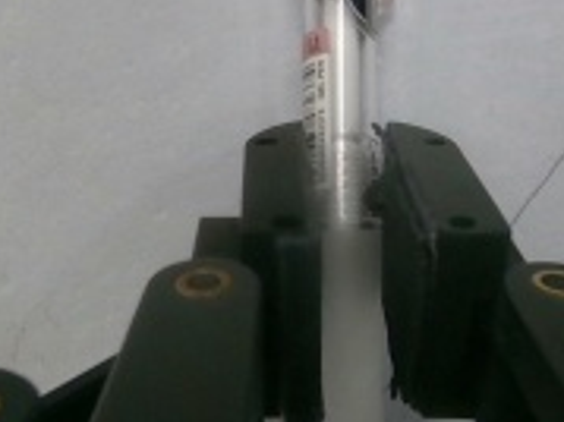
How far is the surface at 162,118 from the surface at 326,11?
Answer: 3.1 cm
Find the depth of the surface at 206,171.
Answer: 11.0 cm
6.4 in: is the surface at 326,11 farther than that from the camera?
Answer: No
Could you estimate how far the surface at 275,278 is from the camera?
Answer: 8.1 cm
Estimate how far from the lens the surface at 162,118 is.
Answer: 11.1 cm
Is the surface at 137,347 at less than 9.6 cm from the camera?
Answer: Yes
